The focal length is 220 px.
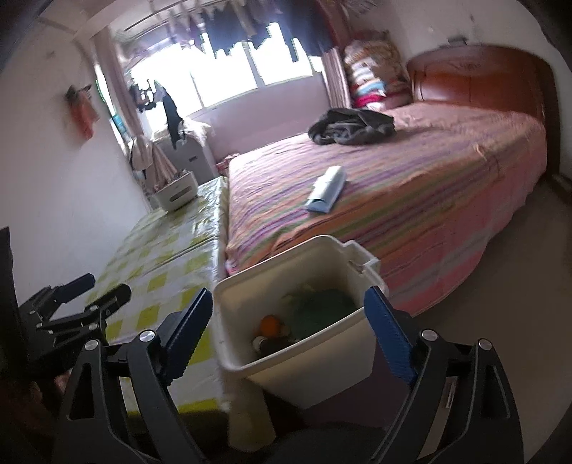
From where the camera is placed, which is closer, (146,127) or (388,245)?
(388,245)

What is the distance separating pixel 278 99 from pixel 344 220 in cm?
267.4

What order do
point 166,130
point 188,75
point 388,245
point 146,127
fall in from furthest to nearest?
1. point 188,75
2. point 166,130
3. point 146,127
4. point 388,245

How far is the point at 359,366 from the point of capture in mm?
310

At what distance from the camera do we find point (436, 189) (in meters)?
0.421

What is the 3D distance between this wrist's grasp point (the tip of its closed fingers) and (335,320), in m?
0.193

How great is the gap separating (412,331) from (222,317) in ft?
0.894

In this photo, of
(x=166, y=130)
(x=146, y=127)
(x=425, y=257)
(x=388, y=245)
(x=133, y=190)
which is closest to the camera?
(x=388, y=245)

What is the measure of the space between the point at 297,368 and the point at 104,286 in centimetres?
66.0

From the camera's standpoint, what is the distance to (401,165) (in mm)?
499

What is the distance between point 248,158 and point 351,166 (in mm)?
865

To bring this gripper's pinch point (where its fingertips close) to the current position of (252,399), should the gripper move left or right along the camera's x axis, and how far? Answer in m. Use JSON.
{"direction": "left", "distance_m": 0.045}

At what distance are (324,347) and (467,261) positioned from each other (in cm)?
59.9

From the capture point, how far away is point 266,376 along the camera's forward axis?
223mm

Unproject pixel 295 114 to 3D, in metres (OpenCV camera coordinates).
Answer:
(0.110, -1.563, 2.587)

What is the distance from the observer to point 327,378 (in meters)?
0.286

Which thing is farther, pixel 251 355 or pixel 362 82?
pixel 362 82

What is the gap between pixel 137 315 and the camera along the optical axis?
1.113 ft

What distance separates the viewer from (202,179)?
2.152 metres

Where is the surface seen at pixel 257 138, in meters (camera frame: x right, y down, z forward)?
(-0.382, -1.223, 2.616)

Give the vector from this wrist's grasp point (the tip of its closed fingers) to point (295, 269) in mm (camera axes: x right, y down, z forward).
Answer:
(11, 21, 227)

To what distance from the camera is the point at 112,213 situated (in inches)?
41.02

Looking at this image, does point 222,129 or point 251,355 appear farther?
point 222,129

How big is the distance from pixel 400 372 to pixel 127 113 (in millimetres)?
2154

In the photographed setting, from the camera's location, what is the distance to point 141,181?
156.3 centimetres

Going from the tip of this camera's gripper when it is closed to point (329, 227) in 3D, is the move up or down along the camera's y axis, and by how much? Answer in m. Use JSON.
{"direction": "up", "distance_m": 0.048}

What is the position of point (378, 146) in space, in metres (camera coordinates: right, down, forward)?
(0.327, -0.311, 0.696)
